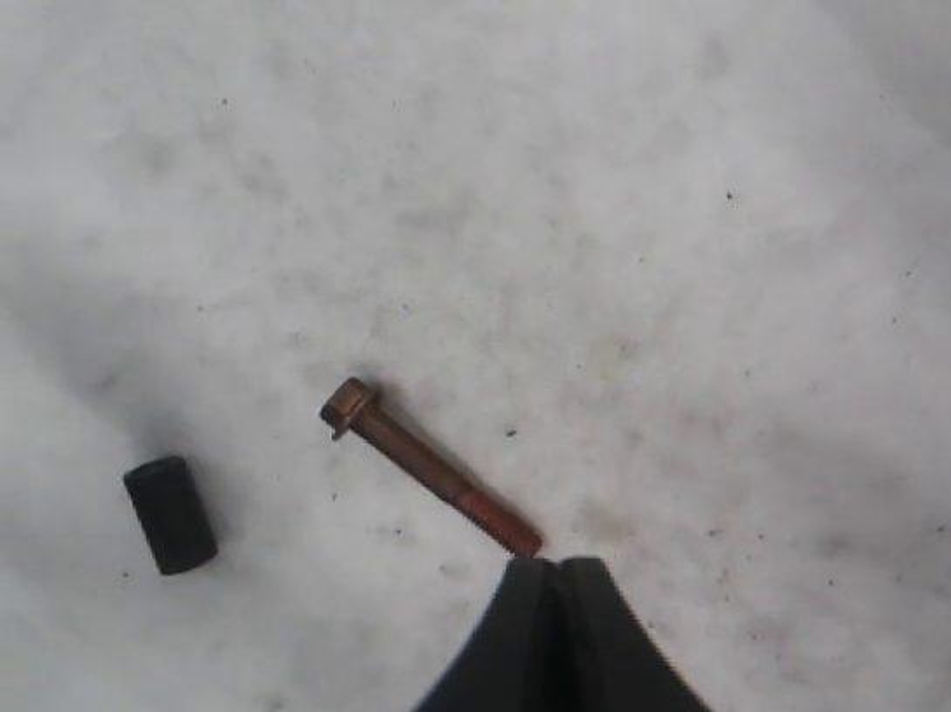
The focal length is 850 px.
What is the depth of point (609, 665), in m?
0.09
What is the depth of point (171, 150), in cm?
24.8
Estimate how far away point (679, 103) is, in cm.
21.6
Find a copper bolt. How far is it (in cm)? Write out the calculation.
Position in the image: (355, 410)
Endpoints: (330, 399), (529, 525)
Apparent size = sqrt((529 - 330)**2 + (525 - 399)**2) = 236 px
Actual size ~ 6.9 cm
Distance from the camera = focal length * actual size / apparent size = 850 * 6.9 / 236 = 24.9 cm
